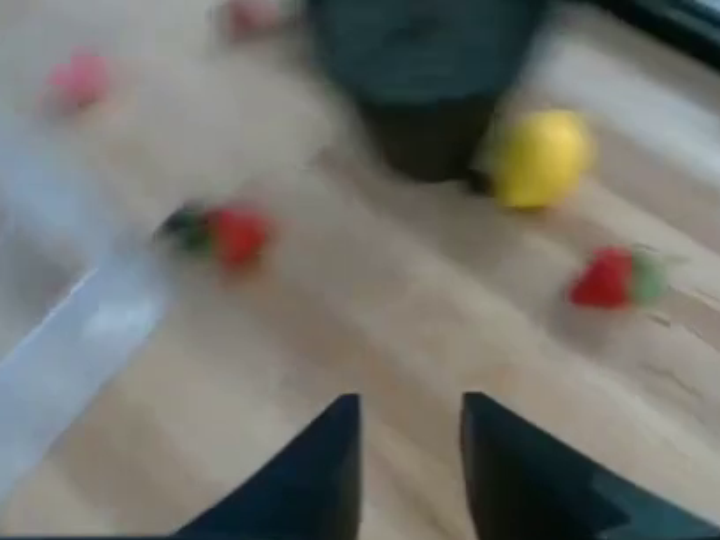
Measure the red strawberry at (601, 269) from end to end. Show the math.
True size ≈ 3.0 cm
Edge pixels: (599, 307), (603, 249)
Apparent size = √((603 − 599)² + (307 − 249)²) = 58 px
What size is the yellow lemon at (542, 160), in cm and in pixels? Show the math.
True size ≈ 4.8 cm
Edge pixels: (542, 112), (542, 207)
Apparent size = 207 − 112 = 95 px
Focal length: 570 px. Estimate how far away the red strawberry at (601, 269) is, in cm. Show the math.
Distance from the camera = focal length × true size / apparent size = 570 × 3.0 / 58 = 29.5 cm
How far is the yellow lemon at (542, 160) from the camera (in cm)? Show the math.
Distance from the camera = focal length × true size / apparent size = 570 × 4.8 / 95 = 28.8 cm
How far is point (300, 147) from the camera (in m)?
0.34
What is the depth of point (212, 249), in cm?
31.4
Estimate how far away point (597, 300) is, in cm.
29.4
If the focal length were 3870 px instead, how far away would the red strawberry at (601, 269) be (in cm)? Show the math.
Distance from the camera = focal length × true size / apparent size = 3870 × 3.0 / 58 = 200.2 cm
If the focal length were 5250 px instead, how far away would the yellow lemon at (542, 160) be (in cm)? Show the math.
Distance from the camera = focal length × true size / apparent size = 5250 × 4.8 / 95 = 265.3 cm
